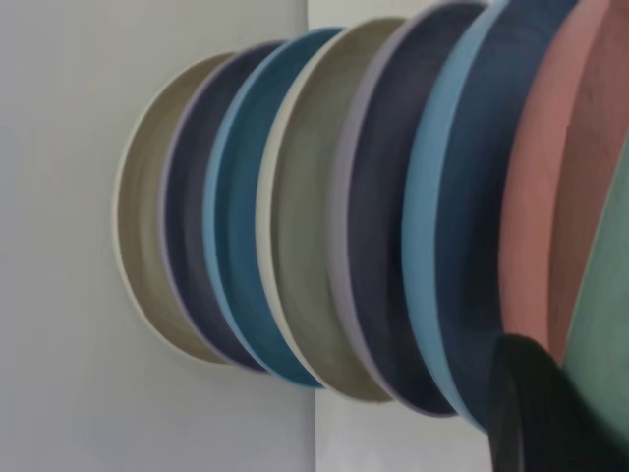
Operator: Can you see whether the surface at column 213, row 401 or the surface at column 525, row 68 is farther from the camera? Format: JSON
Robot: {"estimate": "surface at column 213, row 401"}
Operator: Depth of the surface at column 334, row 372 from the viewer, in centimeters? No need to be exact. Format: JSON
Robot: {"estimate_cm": 25}
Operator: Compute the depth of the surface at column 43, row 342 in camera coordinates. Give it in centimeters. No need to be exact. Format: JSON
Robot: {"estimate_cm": 39}
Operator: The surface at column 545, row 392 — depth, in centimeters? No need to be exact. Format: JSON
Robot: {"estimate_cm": 10}
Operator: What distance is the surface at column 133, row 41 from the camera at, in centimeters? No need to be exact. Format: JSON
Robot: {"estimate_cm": 43}
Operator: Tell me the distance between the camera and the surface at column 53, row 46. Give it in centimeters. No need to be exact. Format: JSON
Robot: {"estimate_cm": 39}
